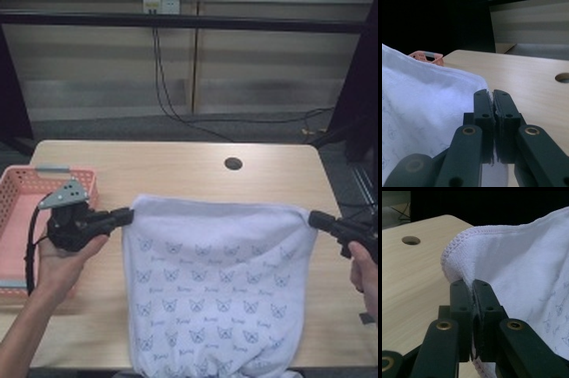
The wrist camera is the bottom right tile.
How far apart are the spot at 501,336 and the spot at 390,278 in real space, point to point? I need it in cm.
34.1 cm

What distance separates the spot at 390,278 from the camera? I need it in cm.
35.8 cm

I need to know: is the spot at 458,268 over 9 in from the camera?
No

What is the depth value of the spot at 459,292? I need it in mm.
96 mm

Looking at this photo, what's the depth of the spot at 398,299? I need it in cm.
32.4 cm

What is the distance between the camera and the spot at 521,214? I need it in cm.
109.0 cm

